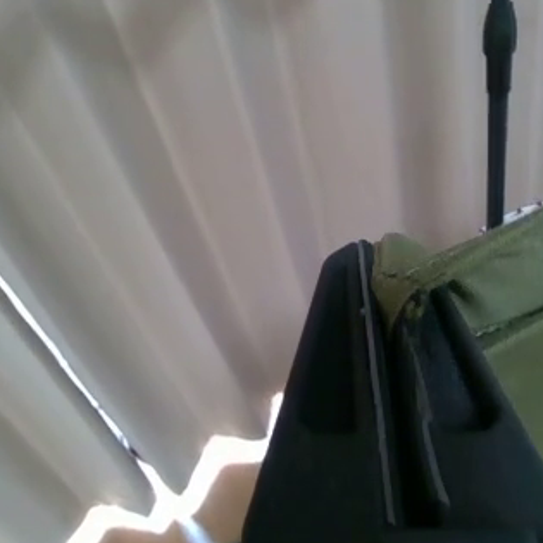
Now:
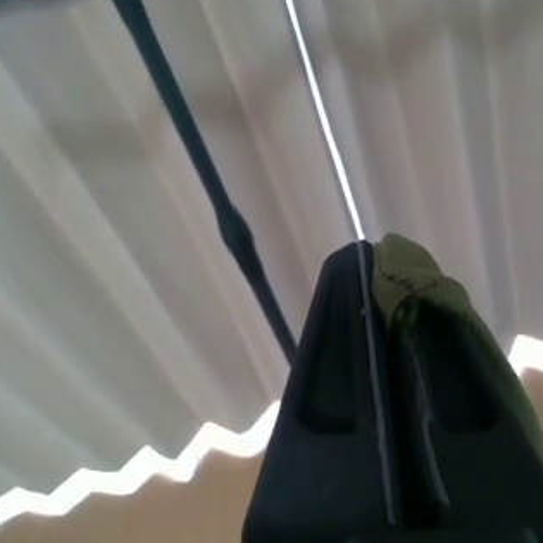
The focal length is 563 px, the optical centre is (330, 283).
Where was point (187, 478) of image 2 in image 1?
out of view
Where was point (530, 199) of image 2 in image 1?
[231, 229]
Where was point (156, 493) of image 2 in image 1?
out of view
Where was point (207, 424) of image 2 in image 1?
out of view
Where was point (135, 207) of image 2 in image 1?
out of view
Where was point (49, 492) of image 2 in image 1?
out of view
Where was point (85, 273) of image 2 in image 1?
out of view
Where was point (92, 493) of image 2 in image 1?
out of view
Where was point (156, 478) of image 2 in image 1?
out of view
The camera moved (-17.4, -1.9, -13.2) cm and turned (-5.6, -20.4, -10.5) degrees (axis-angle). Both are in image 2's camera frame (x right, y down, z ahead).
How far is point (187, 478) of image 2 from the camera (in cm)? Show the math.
In image 1: out of view, so can't triangulate
Depth ≈ 137.2 cm
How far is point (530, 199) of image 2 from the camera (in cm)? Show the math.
In image 1: (231, 229)
Lens distortion: small
Without the rotation = (231, 229) rotated by (5.6, 20.4, 10.5) degrees = (450, 173)
Disparity in x = 450 - 530 = -80 px
Pixels from centre = 450 - 330 = 120 px
Depth = (focal length · move right - pixels from centre · move ahead) / disparity = (563 · (-17.4) - 120 · (-13.2)) / (-80) = (-9796.2 - (-1584)) / (-80) = -8212.2 / (-80) = 102.7 cm
